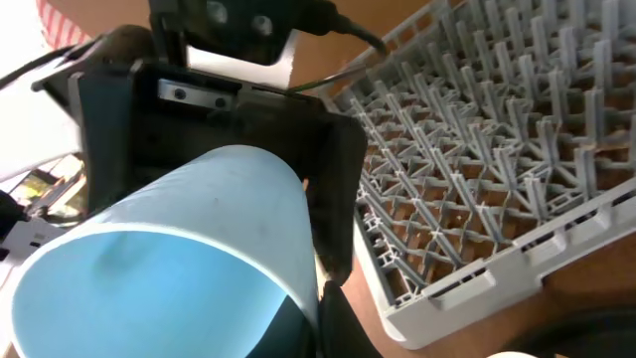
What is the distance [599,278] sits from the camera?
1.044ft

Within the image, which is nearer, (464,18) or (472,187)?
(472,187)

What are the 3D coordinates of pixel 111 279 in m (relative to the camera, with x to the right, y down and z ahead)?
(-0.060, 0.030, 0.095)

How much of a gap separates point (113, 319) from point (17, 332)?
2.2 cm

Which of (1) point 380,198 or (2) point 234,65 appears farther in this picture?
(1) point 380,198

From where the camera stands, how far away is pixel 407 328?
0.339m

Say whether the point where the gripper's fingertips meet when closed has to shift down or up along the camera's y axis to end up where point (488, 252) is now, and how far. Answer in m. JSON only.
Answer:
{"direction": "down", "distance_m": 0.054}

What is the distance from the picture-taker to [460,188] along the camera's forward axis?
43.4 cm

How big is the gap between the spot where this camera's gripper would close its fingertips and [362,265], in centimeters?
37.9

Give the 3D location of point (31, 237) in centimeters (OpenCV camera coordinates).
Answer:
(-29.0, 6.0, 32.7)

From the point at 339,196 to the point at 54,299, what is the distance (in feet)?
0.345

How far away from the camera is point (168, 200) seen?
74mm

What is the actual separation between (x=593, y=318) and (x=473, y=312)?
0.100m

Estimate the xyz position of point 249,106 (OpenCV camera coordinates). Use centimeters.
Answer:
(-3.2, -3.4, 15.6)

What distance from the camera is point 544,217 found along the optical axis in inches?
14.35

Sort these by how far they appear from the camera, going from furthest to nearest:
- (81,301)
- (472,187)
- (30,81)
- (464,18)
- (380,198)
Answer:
(464,18)
(380,198)
(472,187)
(30,81)
(81,301)

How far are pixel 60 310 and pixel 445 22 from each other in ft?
2.299

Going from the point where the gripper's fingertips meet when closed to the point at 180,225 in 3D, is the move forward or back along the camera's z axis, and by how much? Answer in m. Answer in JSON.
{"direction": "back", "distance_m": 0.029}

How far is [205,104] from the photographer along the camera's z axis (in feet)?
0.525

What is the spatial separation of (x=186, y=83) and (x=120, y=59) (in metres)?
0.083

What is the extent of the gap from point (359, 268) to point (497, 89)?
1.174 feet

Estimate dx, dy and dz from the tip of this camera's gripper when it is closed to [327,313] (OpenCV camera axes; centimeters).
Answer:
(0.3, -0.5, -2.3)

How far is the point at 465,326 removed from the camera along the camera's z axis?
356 millimetres

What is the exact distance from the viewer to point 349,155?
0.524ft

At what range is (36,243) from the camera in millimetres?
328

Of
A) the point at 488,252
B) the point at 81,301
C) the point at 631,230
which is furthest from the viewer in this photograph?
the point at 488,252

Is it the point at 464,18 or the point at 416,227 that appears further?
the point at 464,18
